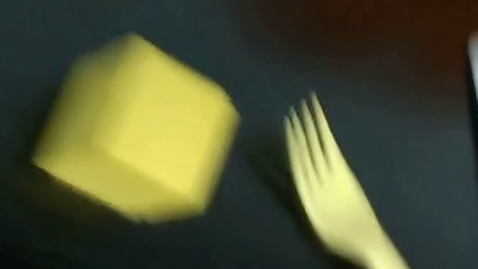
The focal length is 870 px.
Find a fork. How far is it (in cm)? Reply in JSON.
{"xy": [337, 208], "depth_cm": 31.9}
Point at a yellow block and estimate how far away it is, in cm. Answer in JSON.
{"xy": [137, 135], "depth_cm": 23.5}
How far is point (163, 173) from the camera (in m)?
0.238
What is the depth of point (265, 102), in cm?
31.2
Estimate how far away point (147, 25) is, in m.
0.289
